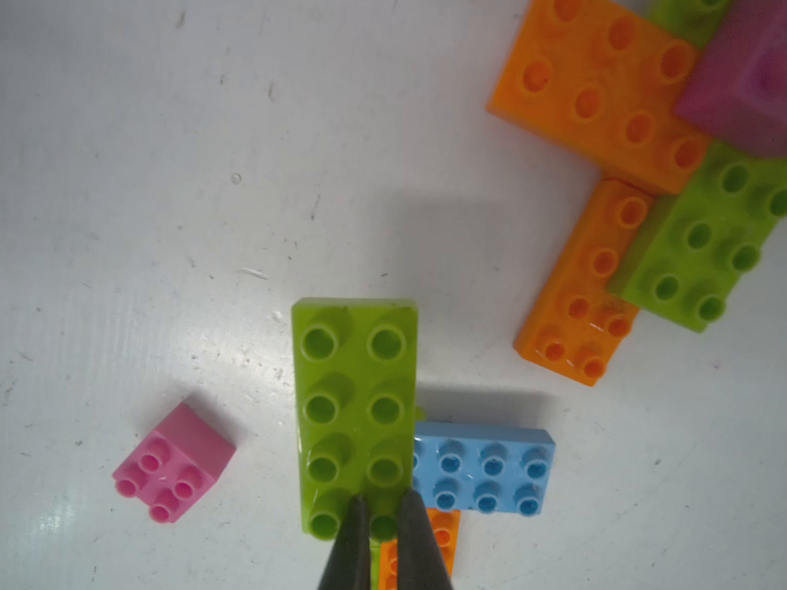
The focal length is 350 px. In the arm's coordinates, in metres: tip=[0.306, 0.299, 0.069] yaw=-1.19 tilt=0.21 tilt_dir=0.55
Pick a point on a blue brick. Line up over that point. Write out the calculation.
Blue brick: at (482, 474)
Spot straight below the gripper: (365, 505)
Gap right in the picture ~ 0.046 m
Gap up in the picture ~ -0.019 m, after correcting for the viewing angle (in raw pixels, the point is above the landing spot)
Picture right, in the arm's axes = (cos(yaw), sin(yaw)) = (cos(-1.19), sin(-1.19)) = (0.372, -0.928)
Picture up, in the arm's axes = (-sin(yaw), cos(yaw)) = (0.928, 0.372)
Move = gap right * picture right + gap up * picture up = 0.046 * (0.372, -0.928) + (-0.019) * (0.928, 0.372) = (-0.001, -0.050) m
New position = tip + move = (0.306, 0.299) + (-0.001, -0.050) = (0.305, 0.249) m
Length of the move = sqrt((-0.001)**2 + (-0.050)**2) = 0.050 m
Lined up before moving (within 0.02 m)? 0.050 >= 0.02, so no
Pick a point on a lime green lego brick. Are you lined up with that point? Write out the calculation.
Lime green lego brick: at (354, 412)
Spot straight below the gripper: (365, 505)
Gap right in the picture ~ -0.003 m
Gap up in the picture ~ 0.028 m
Picture right, in the arm's axes = (cos(yaw), sin(yaw)) = (cos(-1.19), sin(-1.19)) = (0.372, -0.928)
Picture up, in the arm's axes = (-sin(yaw), cos(yaw)) = (0.928, 0.372)
Move = gap right * picture right + gap up * picture up = -0.003 * (0.372, -0.928) + 0.028 * (0.928, 0.372) = (0.025, 0.013) m
New position = tip + move = (0.306, 0.299) + (0.025, 0.013) = (0.331, 0.312) m
Length of the move = sqrt(0.025**2 + 0.013**2) = 0.028 m
Lined up (within 0.02 m)? 0.028 >= 0.02, so no
